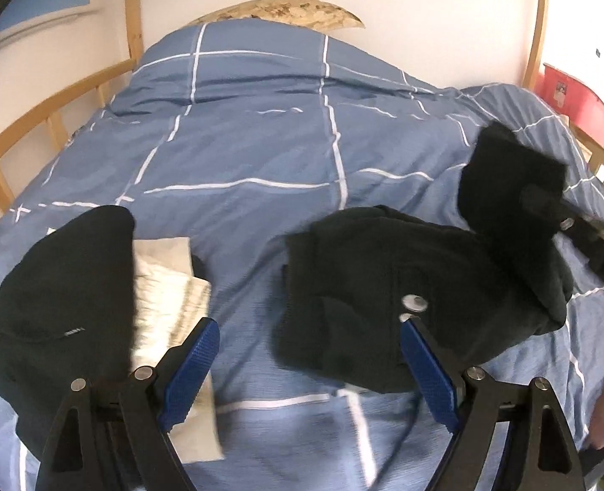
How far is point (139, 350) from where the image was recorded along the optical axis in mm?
126

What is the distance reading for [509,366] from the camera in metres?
0.182

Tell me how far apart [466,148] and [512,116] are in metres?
0.548

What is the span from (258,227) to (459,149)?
0.416 meters

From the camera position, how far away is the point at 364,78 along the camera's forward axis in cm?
61.6

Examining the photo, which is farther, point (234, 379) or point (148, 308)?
point (234, 379)

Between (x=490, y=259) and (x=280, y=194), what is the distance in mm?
253

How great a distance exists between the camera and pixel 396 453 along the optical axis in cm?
13.8

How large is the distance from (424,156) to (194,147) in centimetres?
38.7

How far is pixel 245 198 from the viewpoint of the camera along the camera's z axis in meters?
0.312

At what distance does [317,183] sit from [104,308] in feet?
0.929

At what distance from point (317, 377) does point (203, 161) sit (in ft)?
1.081

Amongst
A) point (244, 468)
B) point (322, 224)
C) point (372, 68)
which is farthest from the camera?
point (372, 68)

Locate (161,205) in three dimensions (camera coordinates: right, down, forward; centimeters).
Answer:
(-18.3, -5.3, 30.0)

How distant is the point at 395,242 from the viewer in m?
0.214

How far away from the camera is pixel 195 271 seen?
21.9 cm

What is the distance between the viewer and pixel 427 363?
0.081m

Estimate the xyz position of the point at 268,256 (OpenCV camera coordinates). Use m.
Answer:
(-0.034, 0.012, 0.262)

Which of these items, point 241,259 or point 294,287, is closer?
point 294,287

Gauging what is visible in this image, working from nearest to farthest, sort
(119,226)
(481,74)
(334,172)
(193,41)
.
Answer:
(119,226) → (334,172) → (193,41) → (481,74)

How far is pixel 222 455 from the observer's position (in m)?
0.119

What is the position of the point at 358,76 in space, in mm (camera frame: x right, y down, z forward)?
(156, -478, 609)

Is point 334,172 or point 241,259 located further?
point 334,172
